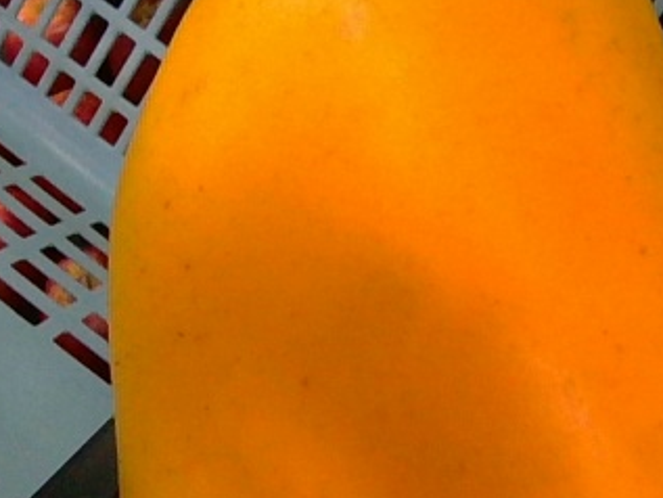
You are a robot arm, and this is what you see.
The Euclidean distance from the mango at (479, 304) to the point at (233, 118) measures 1 inch.
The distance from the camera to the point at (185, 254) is 3 inches.
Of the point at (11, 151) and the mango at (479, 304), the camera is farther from the point at (11, 151).
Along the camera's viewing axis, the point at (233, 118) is 3 inches out.
